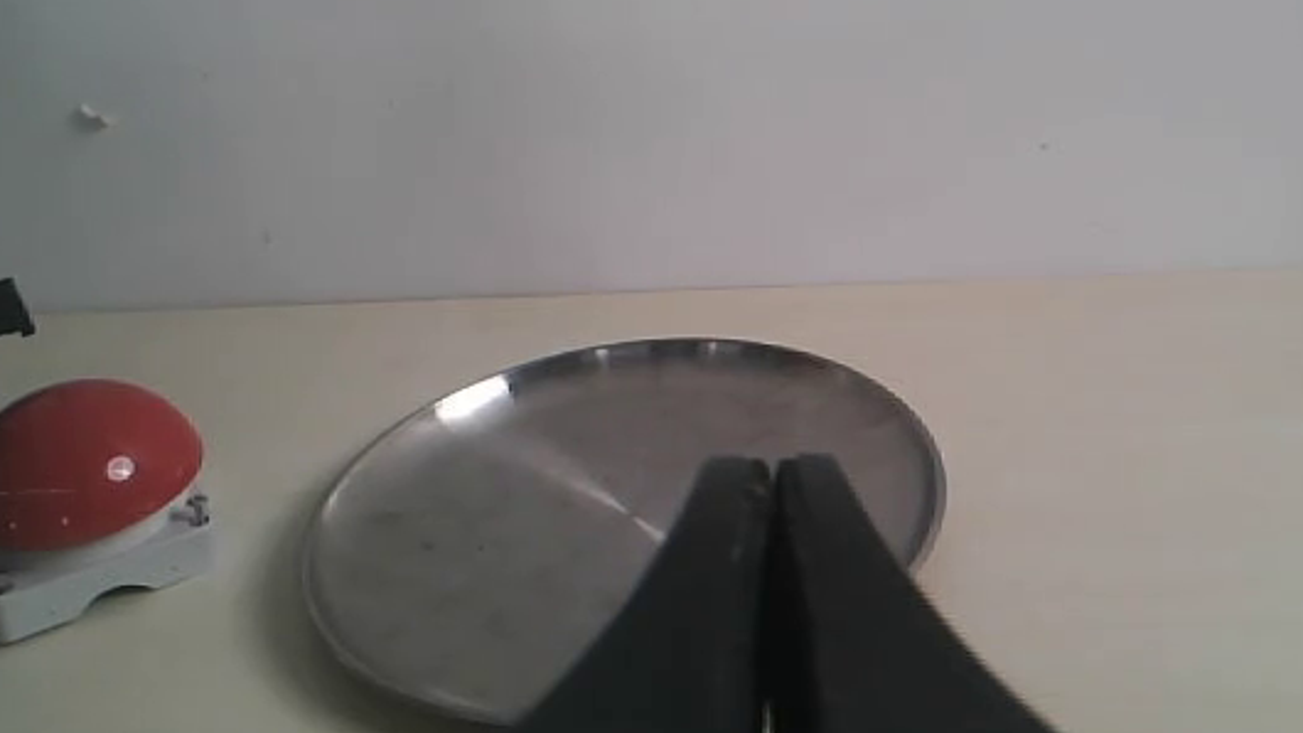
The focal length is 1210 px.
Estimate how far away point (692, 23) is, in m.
0.640
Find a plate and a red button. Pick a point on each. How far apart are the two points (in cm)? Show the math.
Plate: pixel (601, 505), depth ≈ 50.3 cm
Red button: pixel (82, 490), depth ≈ 44.8 cm
Gap in the image plane ≈ 18.3 cm
Depth gap = 50.3 - 44.8 = 5.5 cm
Total distance = sqrt(gap in the image plane^2 + depth gap^2) = sqrt(18.3^2 + 5.5^2) = 19.1 cm
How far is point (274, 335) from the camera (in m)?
0.682
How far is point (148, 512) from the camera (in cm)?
46.2
